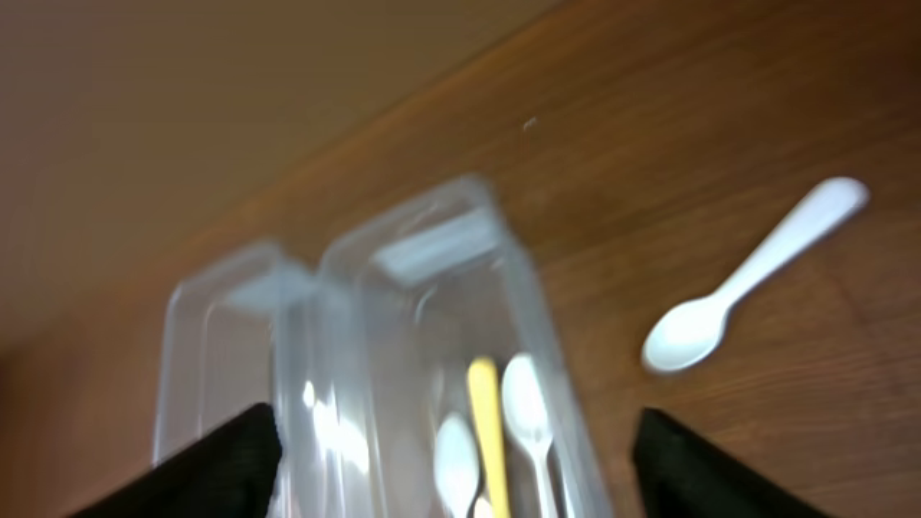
Which would a vertical shutter slit moving right-to-left across the frame expose first, the yellow handle or the small white spoon at pixel (685,335)? Answer in JSON.
Answer:
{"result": "the small white spoon"}
To stop the white plastic spoon at pixel (455,446) from being pushed sideways into the small white spoon at pixel (685,335), which side of the white plastic spoon at pixel (455,446) should a stopper go on, right or left, as the camera sees it? Answer in JSON.
Answer:
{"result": "right"}
If fog creeps into the image from the bottom edge, which of the small white spoon at pixel (685,335) or the white plastic spoon at pixel (455,446) is swallowed first? Answer in JSON.
Answer:
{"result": "the white plastic spoon"}
